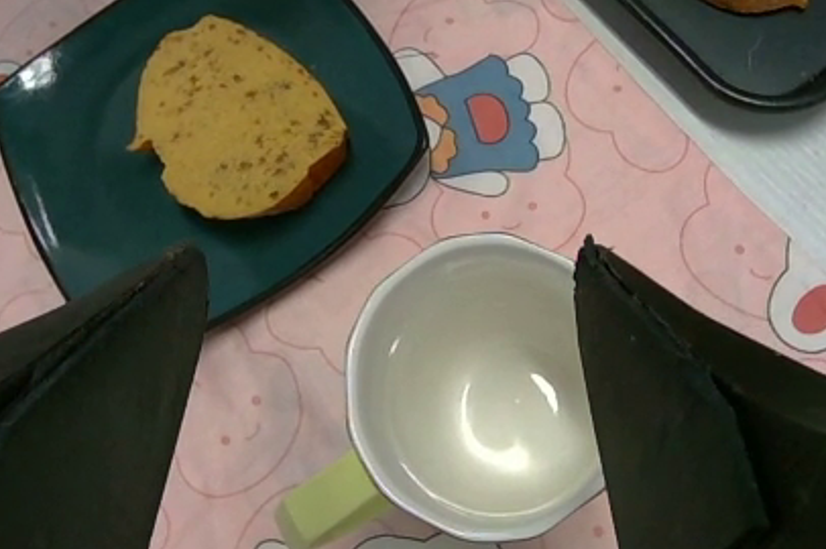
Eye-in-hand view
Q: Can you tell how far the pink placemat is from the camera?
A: 35.9cm.
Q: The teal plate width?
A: 18.8cm.
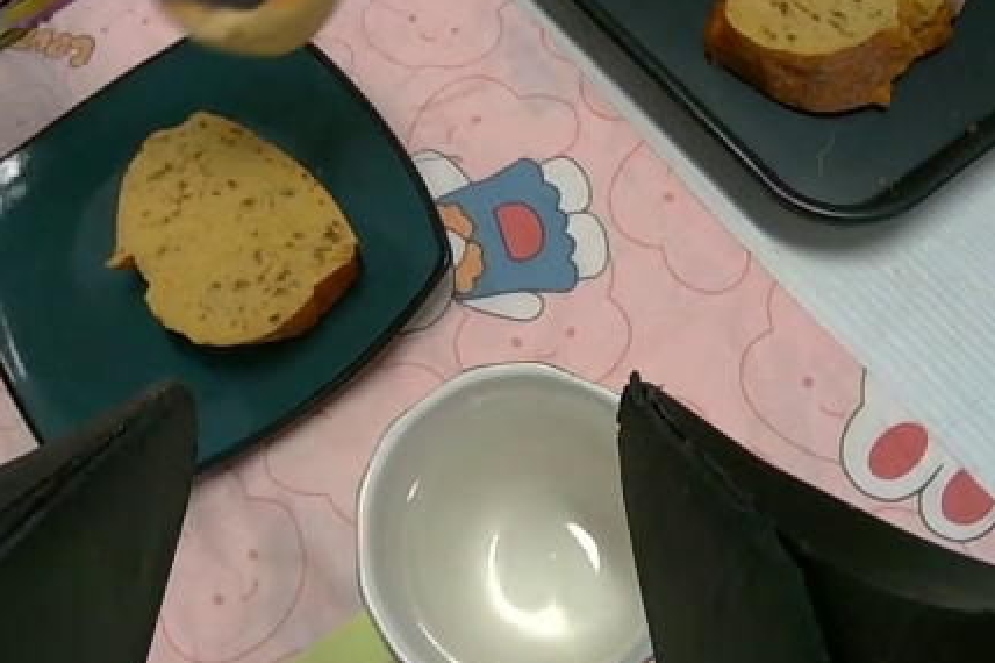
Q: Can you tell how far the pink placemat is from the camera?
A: 35.7cm.
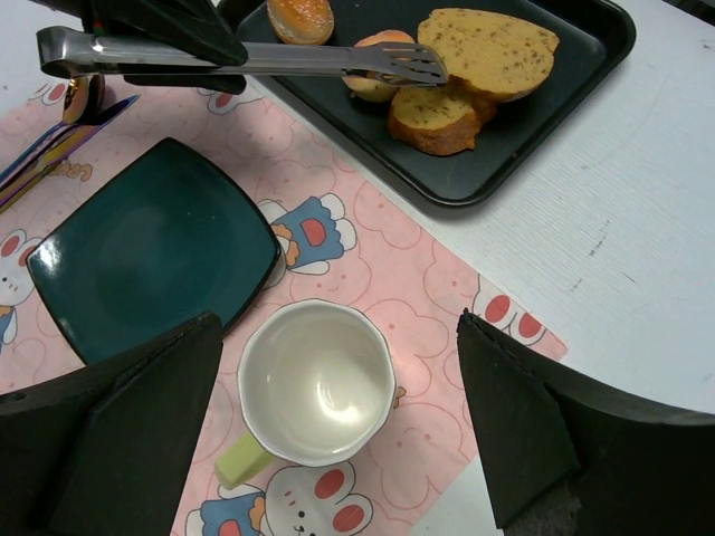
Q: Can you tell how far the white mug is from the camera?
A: 31.4cm.
